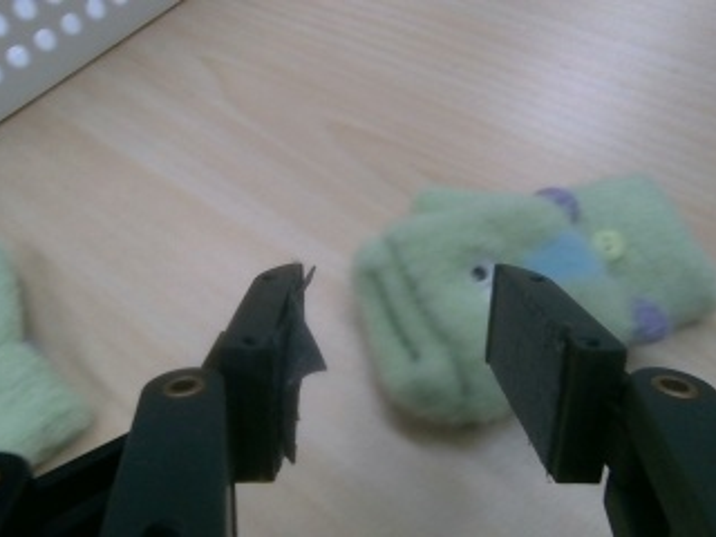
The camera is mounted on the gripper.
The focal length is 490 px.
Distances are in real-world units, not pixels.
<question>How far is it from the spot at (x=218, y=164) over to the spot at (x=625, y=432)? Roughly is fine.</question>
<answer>Around 19 centimetres, point to point.</answer>
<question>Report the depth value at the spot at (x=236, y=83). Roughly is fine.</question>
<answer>It's 24 centimetres away.</answer>
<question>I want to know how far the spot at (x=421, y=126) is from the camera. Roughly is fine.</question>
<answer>Approximately 22 centimetres.</answer>
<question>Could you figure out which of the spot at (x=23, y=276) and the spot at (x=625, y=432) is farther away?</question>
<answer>the spot at (x=23, y=276)</answer>
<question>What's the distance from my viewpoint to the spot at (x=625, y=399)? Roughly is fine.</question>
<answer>The spot at (x=625, y=399) sits about 7 centimetres away.</answer>
